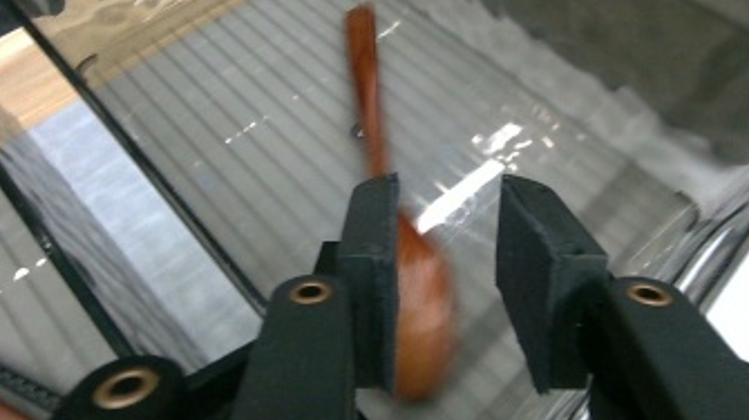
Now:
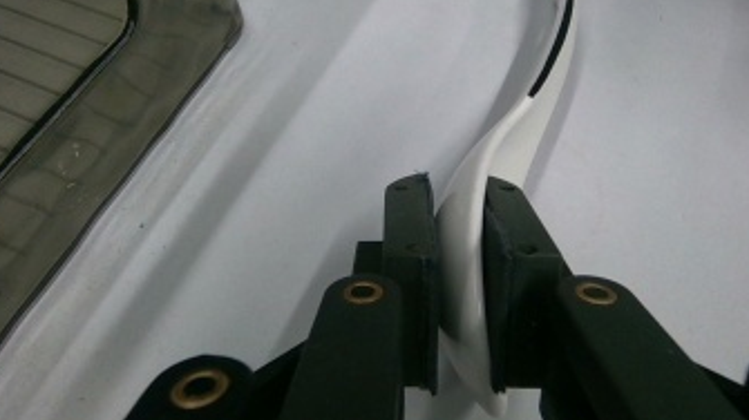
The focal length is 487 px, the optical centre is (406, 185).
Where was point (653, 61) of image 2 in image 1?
out of view
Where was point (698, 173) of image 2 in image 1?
out of view
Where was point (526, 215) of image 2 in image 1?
on the gripper
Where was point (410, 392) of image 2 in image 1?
on the gripper
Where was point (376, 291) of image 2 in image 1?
on the gripper
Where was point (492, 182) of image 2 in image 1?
on the gripper
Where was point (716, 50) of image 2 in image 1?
out of view
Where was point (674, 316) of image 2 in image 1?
out of view
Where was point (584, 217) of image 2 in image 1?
out of view
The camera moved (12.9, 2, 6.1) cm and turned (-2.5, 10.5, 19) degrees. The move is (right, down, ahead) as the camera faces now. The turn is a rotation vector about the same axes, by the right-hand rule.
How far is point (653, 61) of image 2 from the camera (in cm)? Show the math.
In image 1: out of view, so can't triangulate
Estimated depth ≈ 15.1 cm
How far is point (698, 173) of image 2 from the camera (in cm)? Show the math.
In image 1: out of view, so can't triangulate
Estimated depth ≈ 13.2 cm
